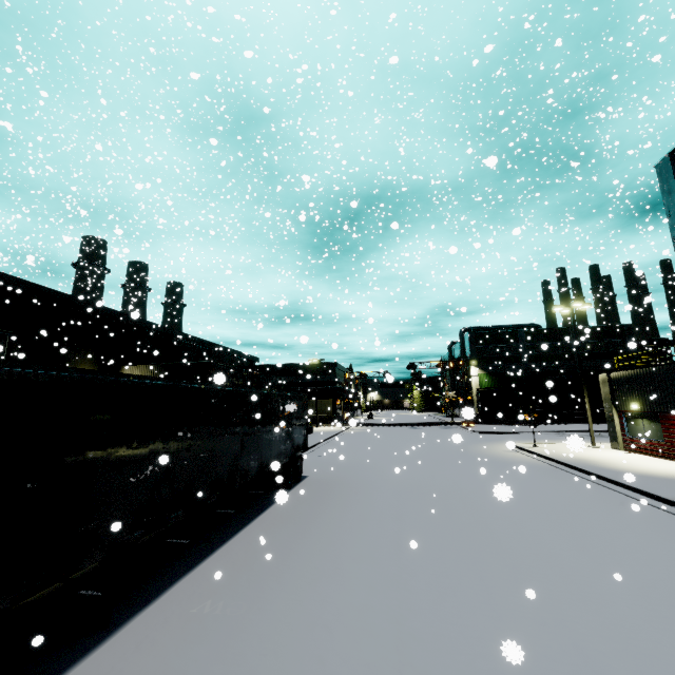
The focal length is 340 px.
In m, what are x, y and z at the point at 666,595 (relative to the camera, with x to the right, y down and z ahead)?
(5.84, 4.58, 6.00)

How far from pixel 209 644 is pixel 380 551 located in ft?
14.0

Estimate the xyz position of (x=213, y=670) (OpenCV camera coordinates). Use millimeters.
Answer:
(-1651, 4433, 4496)

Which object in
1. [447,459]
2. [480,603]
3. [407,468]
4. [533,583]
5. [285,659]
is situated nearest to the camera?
[285,659]

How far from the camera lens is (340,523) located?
9.96 m

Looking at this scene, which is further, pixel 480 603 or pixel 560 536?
pixel 560 536

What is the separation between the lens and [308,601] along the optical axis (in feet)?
19.7

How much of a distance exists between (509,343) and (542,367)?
6.22m

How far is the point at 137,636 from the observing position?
17.0 ft

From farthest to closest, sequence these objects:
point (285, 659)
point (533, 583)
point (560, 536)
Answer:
point (560, 536) → point (533, 583) → point (285, 659)

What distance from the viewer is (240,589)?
6492 mm

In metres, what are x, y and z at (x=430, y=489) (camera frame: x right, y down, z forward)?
(3.77, 6.16, 13.63)

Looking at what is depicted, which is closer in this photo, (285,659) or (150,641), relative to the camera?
(285,659)

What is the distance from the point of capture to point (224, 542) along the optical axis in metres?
8.75

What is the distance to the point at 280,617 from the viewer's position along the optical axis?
5.59 metres

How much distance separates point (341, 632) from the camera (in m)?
5.18

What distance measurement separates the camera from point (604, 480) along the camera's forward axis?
14.1m

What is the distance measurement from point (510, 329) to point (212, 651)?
6233 cm

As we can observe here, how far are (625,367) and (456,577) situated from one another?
63.3 m

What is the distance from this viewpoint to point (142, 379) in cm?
627

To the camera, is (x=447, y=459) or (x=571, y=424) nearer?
(x=447, y=459)

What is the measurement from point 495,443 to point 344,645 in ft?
89.3

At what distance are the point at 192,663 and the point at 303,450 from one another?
11.6 meters
